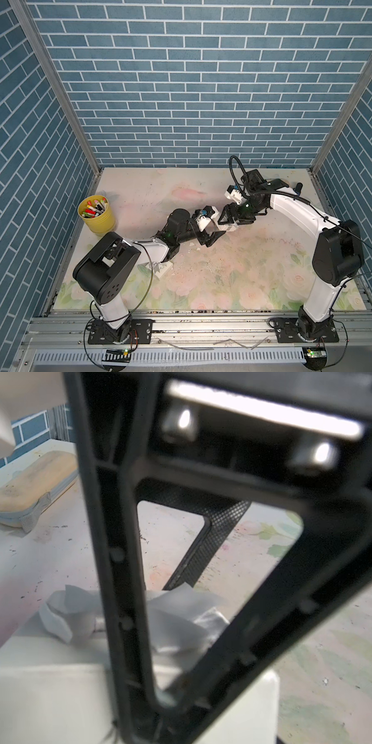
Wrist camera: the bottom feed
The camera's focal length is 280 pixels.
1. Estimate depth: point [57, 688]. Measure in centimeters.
around 6.4 centimeters
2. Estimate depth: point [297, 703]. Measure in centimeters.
around 25.8 centimeters
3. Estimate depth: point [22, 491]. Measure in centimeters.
around 34.0 centimeters
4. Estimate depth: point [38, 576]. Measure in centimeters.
around 29.6 centimeters
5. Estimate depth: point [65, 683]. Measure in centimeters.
around 6.4 centimeters
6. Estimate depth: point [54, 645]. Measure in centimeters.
around 7.2 centimeters
